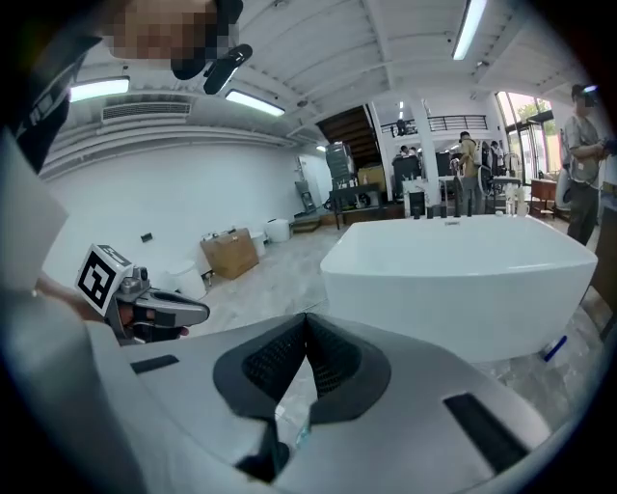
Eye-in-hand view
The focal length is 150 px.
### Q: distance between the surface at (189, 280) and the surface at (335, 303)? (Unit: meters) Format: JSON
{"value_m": 1.940}

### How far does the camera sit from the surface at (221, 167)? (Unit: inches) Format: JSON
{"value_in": 104.5}

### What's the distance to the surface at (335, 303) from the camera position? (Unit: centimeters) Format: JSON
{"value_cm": 65.4}

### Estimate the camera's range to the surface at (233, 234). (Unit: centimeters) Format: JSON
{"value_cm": 213.0}

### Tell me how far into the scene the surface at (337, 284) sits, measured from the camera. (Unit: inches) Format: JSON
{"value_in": 23.4}

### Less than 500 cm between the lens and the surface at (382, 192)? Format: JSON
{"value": true}

